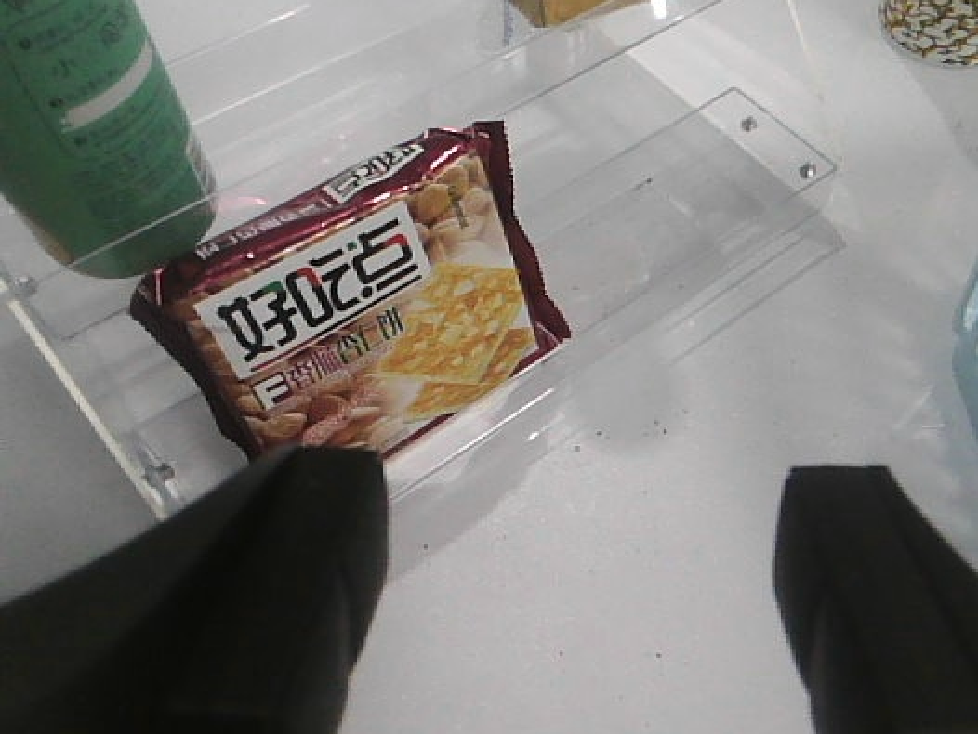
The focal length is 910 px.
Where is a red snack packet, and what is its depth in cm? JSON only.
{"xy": [361, 311], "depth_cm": 34.0}
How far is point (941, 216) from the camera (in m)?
0.494
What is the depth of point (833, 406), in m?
0.426
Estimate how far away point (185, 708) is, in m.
0.074
